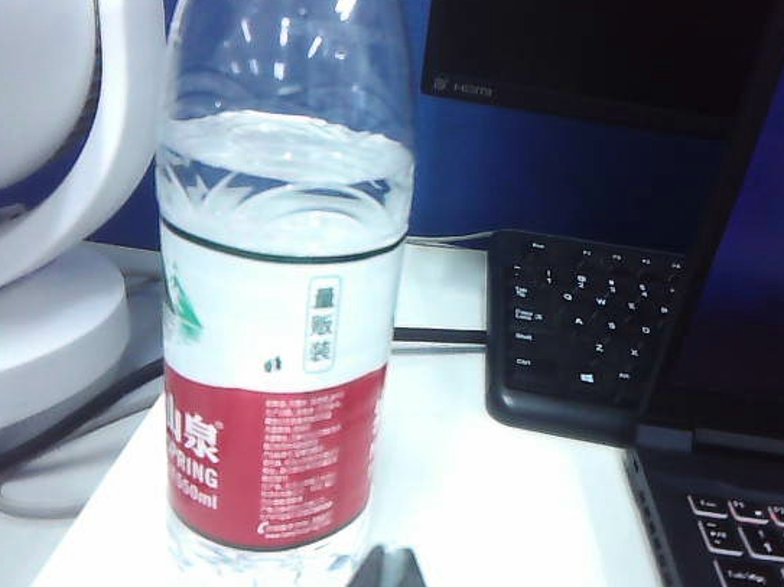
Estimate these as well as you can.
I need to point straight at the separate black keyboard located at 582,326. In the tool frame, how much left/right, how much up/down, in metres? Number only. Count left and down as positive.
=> [-0.076, 0.108]
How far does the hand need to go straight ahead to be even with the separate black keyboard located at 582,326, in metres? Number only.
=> 0.236
